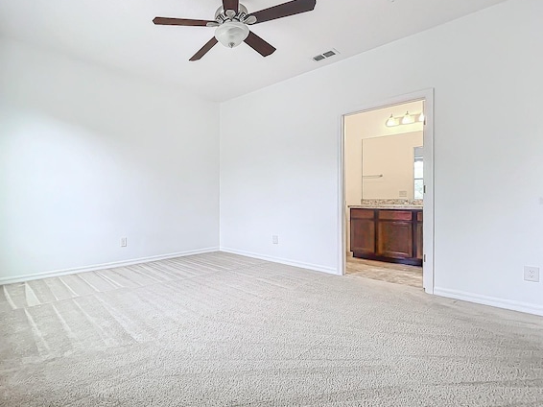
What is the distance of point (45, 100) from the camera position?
3622 millimetres

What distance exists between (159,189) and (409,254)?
3.89 m

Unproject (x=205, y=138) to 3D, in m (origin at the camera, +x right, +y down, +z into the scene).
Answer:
(-1.17, -1.15, 5.36)

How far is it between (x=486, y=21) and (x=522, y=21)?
0.26m

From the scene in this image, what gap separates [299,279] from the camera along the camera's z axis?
142 inches

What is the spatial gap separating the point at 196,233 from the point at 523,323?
4357mm

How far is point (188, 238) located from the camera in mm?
5129

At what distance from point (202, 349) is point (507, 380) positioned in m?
1.70

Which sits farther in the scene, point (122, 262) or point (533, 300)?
point (122, 262)

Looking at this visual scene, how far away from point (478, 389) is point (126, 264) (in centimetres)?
419

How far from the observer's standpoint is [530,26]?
8.31ft

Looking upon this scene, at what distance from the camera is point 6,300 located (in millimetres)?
2835

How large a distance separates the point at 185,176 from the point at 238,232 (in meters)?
1.31

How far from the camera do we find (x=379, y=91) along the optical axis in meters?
3.47

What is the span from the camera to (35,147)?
3.54 m

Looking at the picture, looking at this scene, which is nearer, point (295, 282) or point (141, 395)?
point (141, 395)

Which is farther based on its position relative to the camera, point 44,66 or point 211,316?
point 44,66

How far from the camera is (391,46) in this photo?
3.35 metres

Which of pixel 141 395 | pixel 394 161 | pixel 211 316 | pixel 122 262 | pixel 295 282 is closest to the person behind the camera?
pixel 141 395

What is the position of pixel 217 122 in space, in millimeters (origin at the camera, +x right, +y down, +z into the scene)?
(-997, -1487, 5530)

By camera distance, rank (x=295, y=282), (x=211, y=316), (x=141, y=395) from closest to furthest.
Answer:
1. (x=141, y=395)
2. (x=211, y=316)
3. (x=295, y=282)

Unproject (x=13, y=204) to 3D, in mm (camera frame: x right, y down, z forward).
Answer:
(-2917, 14, 3404)

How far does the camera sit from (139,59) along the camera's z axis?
3748 millimetres
